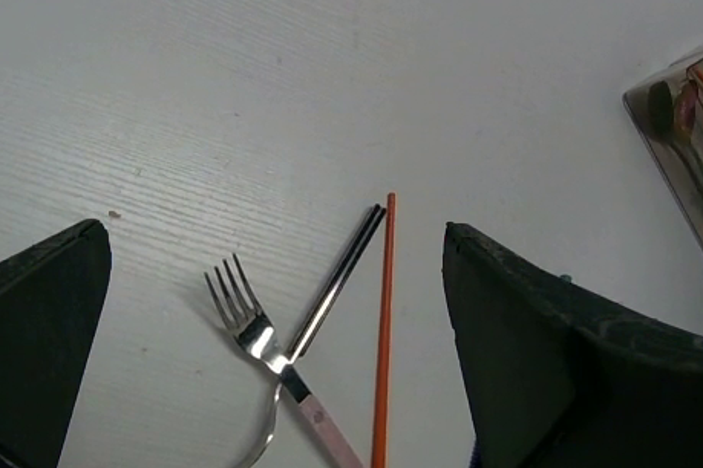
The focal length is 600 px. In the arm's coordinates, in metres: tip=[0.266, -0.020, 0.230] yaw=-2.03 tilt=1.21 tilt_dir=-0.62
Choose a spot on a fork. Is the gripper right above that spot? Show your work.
Fork: pixel (247, 321)
Where the gripper would land: (139, 298)
Offset right in the image ≈ 0.063 m
Offset up in the image ≈ -0.011 m
Image right, in the arm's axes = (cos(yaw), sin(yaw)) = (cos(-2.03), sin(-2.03)) = (-0.443, -0.896)
Image up, in the arm's axes = (-sin(yaw), cos(yaw)) = (0.896, -0.443)
Move = offset right × image right + offset up × image up = 0.063 × (-0.443, -0.896) + (-0.011) × (0.896, -0.443) = (-0.038, -0.052) m
New position = tip + move = (0.266, -0.020) + (-0.038, -0.052) = (0.228, -0.072) m
Distance to move = √((-0.038)² + (-0.052)²) = 0.064 m
Lined up (within 0.02 m)? 0.064 ≥ 0.02, so no
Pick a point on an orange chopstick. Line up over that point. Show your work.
Orange chopstick: pixel (379, 445)
Where the gripper would land: (139, 298)
Offset right in the image ≈ 0.153 m
Offset up in the image ≈ -0.085 m
Image right, in the arm's axes = (cos(yaw), sin(yaw)) = (cos(-2.03), sin(-2.03)) = (-0.443, -0.896)
Image up, in the arm's axes = (-sin(yaw), cos(yaw)) = (0.896, -0.443)
Move = offset right × image right + offset up × image up = 0.153 × (-0.443, -0.896) + (-0.085) × (0.896, -0.443) = (-0.144, -0.099) m
New position = tip + move = (0.266, -0.020) + (-0.144, -0.099) = (0.122, -0.119) m
Distance to move = √((-0.144)² + (-0.099)²) = 0.175 m
Lined up to begin with (within 0.02 m)? 0.175 ≥ 0.02, so no
